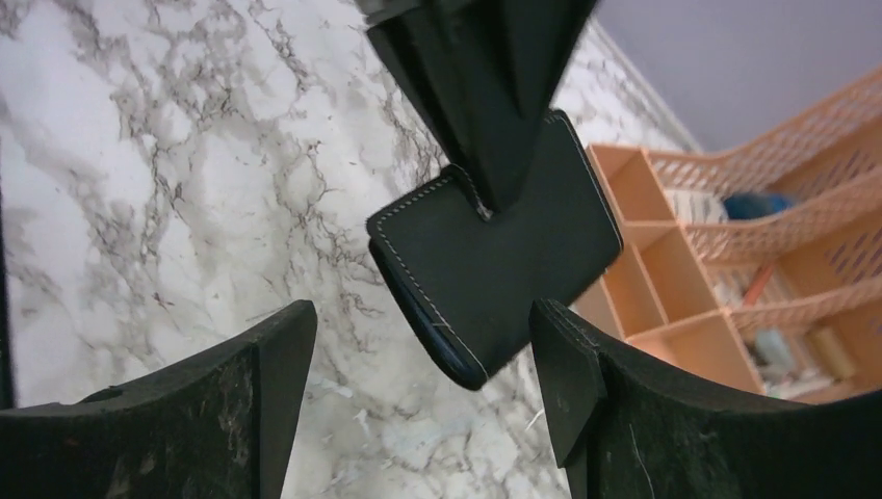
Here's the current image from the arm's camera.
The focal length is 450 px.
<question>For alignment with the black card holder at (467, 265), is a rightward move of the end effector required? True or false?</question>
<answer>True</answer>
